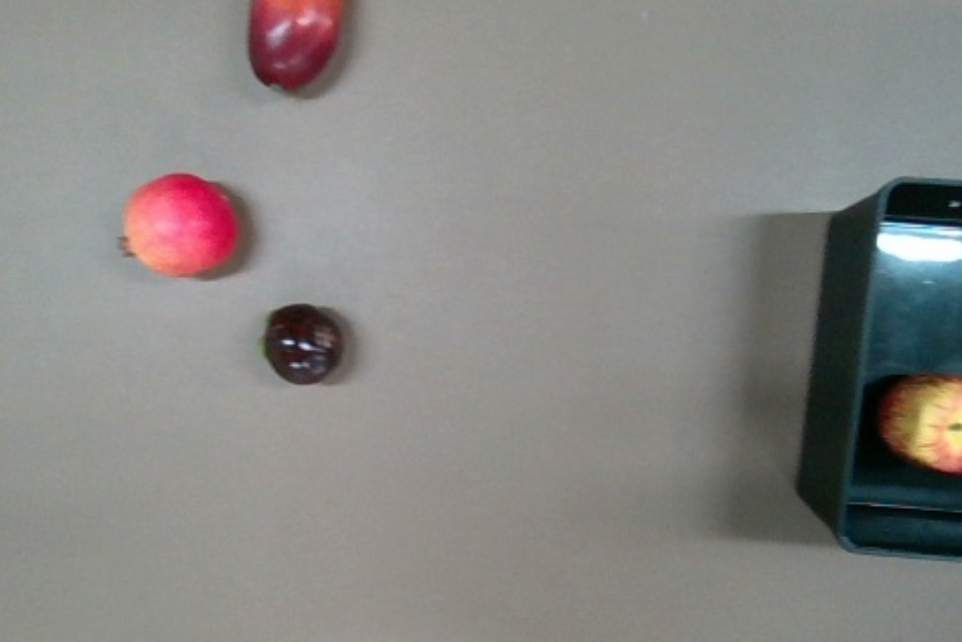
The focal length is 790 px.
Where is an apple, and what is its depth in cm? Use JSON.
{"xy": [946, 422], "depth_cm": 53.0}
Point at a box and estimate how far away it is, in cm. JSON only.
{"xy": [940, 270], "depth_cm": 58.1}
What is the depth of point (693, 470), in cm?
61.4
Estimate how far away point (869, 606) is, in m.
0.617
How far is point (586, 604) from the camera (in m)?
0.634
